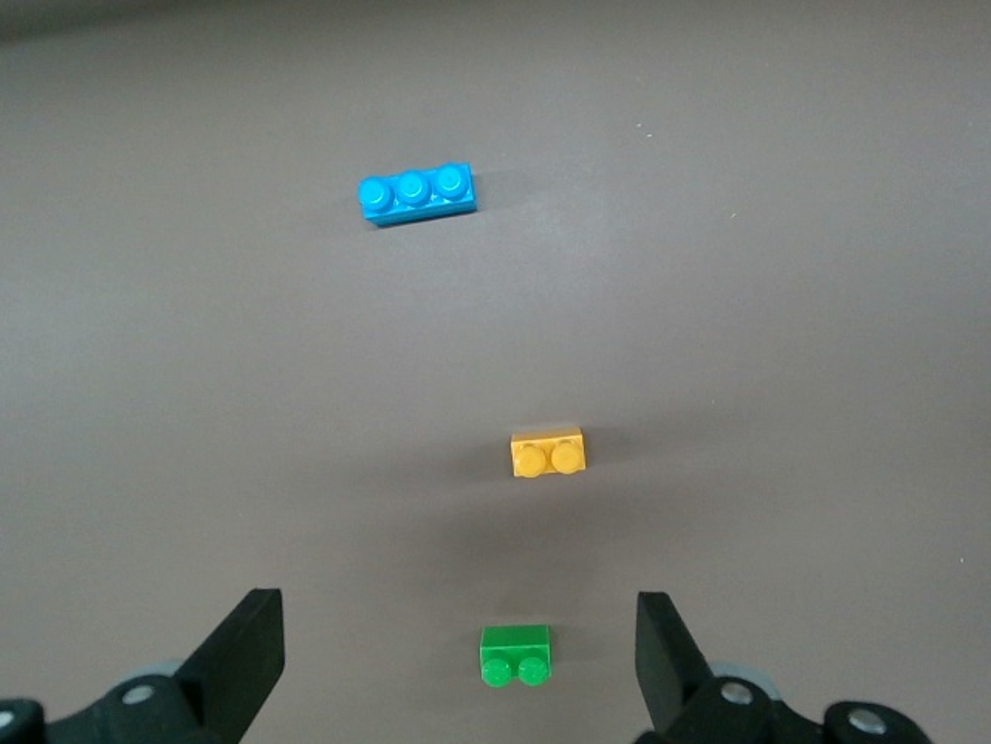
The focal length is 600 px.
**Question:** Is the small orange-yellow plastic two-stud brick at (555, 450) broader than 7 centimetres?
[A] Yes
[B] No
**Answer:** [B] No

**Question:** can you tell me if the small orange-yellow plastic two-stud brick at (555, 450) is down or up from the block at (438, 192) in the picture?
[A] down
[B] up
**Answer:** [A] down

